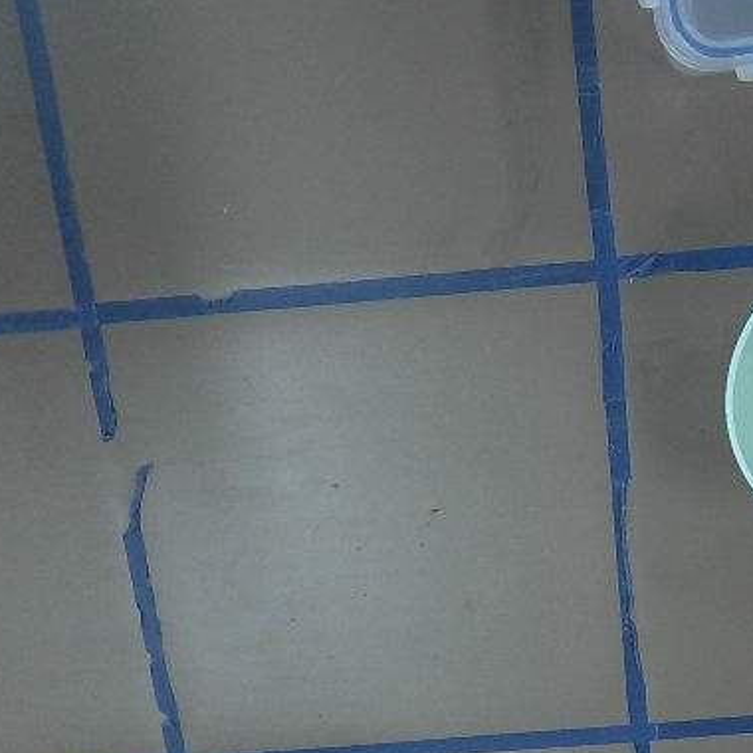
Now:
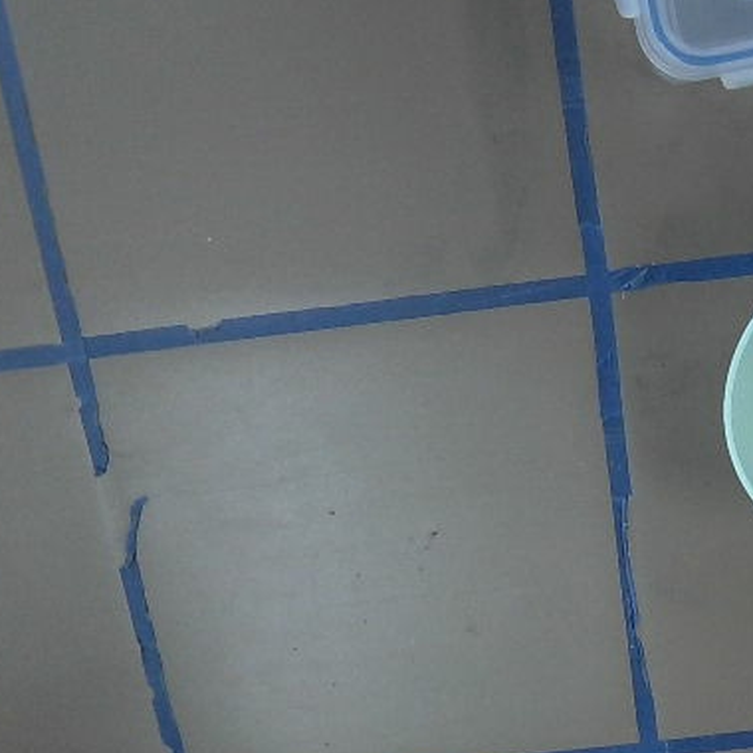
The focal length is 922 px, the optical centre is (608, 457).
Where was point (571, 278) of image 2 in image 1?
[580, 263]
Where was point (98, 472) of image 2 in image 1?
[105, 437]
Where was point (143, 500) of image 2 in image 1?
[149, 466]
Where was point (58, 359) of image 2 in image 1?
[71, 324]
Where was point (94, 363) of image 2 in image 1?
[106, 329]
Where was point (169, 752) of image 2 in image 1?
[164, 718]
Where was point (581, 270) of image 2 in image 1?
[590, 255]
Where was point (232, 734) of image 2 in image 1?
[228, 702]
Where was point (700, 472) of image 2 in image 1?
[699, 459]
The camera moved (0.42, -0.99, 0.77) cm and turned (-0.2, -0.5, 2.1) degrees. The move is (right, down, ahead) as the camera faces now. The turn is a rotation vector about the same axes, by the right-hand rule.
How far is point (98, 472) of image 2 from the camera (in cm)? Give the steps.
Match in image 1: (105, 437)
Lens distortion: small
With the camera's turn undone = (105, 437) rotated by (0.2, 0.5, -2.1) degrees = (115, 452)
Parallax in y = 452 − 472 = -20 px
Pixels from centre = 452 − 457 = -5 px
Depth = (focal length × move down − pixels from centre × move ahead) / parallax = (922 × (-0.99) − (-5) × 0.77) / (-20) = (-912.78 − (-3.85)) / (-20) = -908.93 / (-20) = 45.4 cm
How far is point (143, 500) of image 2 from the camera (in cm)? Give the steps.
Match in image 1: (149, 466)
Lens distortion: small
With the camera's turn undone = (149, 466) rotated by (0.2, 0.5, -2.1) degrees = (160, 479)
Parallax in y = 479 − 500 = -21 px
Pixels from centre = 479 − 457 = 22 px
Depth = (focal length × move down − pixels from centre × move ahead) / parallax = (922 × (-0.99) − 22 × 0.77) / (-21) = (-912.78 − 16.94) / (-21) = -929.72 / (-21) = 44.3 cm
